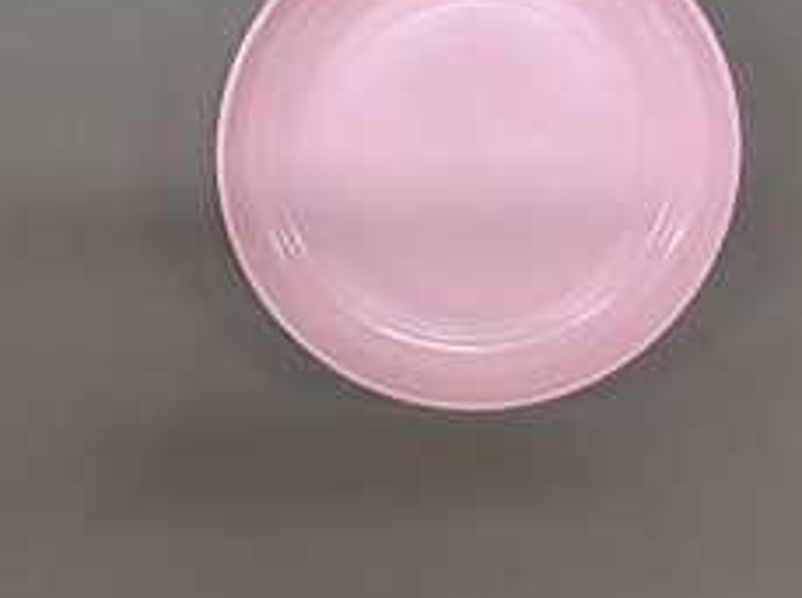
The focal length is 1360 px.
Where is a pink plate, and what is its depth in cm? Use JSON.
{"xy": [481, 138], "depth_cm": 53.5}
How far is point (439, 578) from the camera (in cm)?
59.1
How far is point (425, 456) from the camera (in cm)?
57.5
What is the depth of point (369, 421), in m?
0.570
